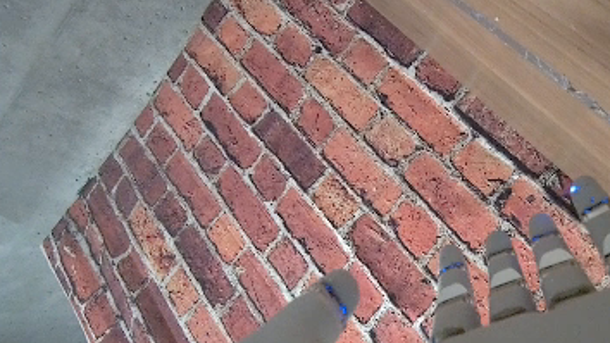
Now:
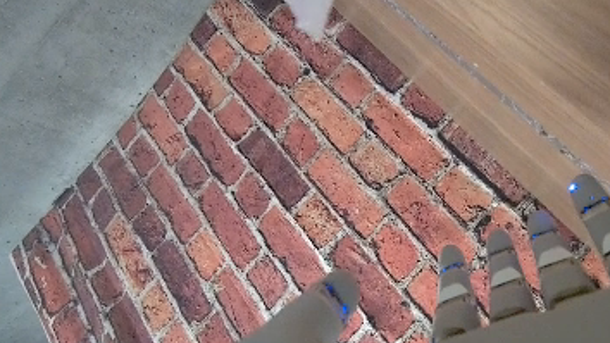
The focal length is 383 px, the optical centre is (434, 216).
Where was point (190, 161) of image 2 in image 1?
[207, 146]
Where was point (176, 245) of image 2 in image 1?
[197, 230]
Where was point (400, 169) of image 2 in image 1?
[417, 145]
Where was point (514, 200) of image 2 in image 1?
[536, 171]
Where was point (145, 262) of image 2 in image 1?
[168, 248]
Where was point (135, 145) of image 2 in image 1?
[152, 133]
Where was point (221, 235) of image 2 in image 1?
[240, 218]
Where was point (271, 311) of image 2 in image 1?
[292, 292]
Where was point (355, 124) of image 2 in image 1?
[370, 101]
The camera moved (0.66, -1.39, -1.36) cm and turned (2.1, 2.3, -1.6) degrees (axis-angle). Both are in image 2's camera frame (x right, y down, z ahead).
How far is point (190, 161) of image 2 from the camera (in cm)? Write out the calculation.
Same point in image 1: (207, 146)
Lens distortion: small
Corrected for the turn = (207, 146) rotated by (-2.1, -2.3, 1.6) degrees = (189, 152)
Parallax in y = 152 - 161 = -9 px, too small to triangulate
Depth ~ 80.6 cm
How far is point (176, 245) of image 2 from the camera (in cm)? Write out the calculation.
Same point in image 1: (197, 230)
Lens distortion: small
Corrected for the turn = (197, 230) rotated by (-2.1, -2.3, 1.6) degrees = (174, 238)
Parallax in y = 238 - 245 = -7 px, too small to triangulate
Depth ~ 77.0 cm
